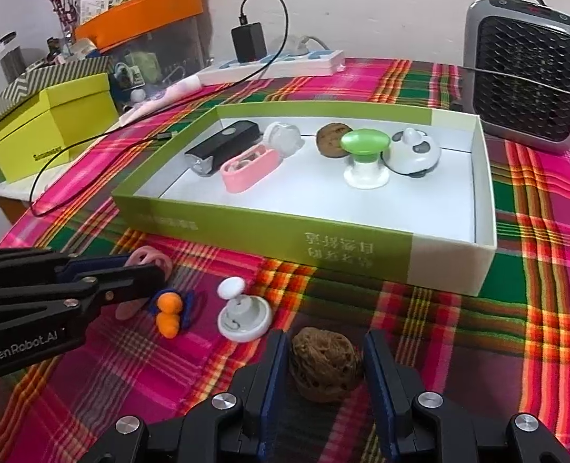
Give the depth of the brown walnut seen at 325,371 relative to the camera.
102 mm
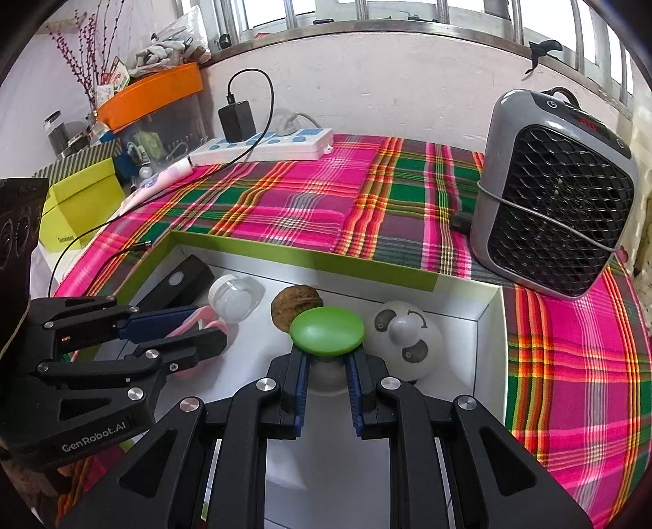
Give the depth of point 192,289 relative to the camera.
160 mm
